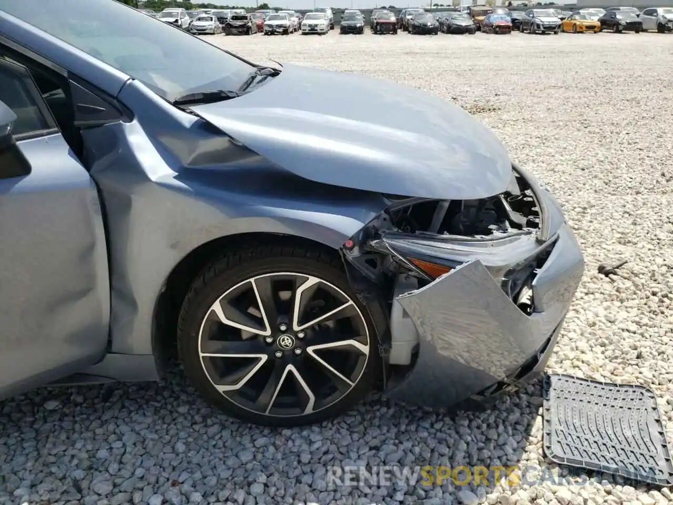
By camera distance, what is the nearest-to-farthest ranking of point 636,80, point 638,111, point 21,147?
point 21,147, point 638,111, point 636,80

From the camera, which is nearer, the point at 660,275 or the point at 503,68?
the point at 660,275

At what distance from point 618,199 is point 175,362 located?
405 centimetres

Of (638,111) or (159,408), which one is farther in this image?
(638,111)

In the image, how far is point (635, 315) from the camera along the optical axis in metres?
3.18

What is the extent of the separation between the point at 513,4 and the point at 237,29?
46956 mm

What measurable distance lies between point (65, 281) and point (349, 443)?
1.24 m

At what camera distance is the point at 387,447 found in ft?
7.34

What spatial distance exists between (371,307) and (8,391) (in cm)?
135

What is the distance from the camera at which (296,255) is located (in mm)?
2002

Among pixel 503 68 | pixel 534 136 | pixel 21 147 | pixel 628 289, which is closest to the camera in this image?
pixel 21 147

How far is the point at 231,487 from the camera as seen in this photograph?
80.7 inches

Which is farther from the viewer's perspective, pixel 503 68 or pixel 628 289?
pixel 503 68

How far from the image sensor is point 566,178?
5.50m

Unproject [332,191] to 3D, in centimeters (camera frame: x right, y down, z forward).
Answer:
(-1, -22, 200)

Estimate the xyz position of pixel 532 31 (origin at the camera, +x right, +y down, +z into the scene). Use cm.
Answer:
(1101, -1239, 3123)

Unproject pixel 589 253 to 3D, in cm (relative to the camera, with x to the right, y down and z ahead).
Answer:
(178, 1, 391)

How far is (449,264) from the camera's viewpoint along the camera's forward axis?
1.96m

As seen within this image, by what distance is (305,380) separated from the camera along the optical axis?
2197mm

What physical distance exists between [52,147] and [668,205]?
474cm

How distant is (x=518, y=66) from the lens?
14820mm

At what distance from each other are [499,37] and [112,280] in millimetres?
30930

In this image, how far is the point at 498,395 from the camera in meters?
2.26
